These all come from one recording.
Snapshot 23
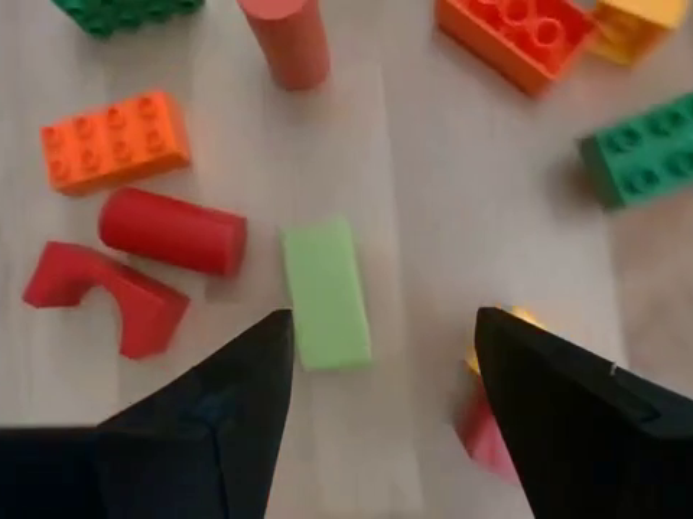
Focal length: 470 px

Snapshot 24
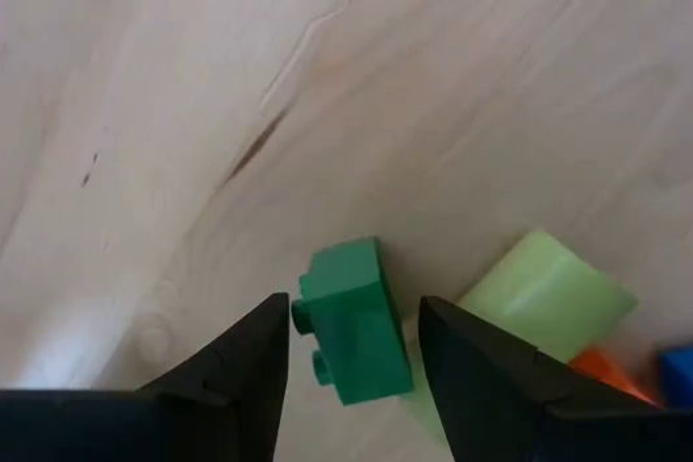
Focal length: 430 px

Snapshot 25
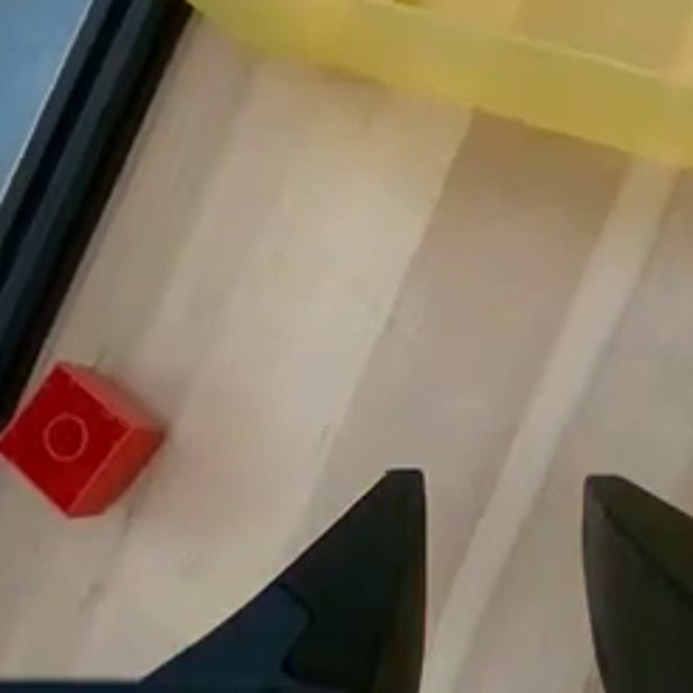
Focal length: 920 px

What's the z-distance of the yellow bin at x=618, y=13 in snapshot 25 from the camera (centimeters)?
26.2
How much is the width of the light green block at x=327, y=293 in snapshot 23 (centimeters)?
2.9
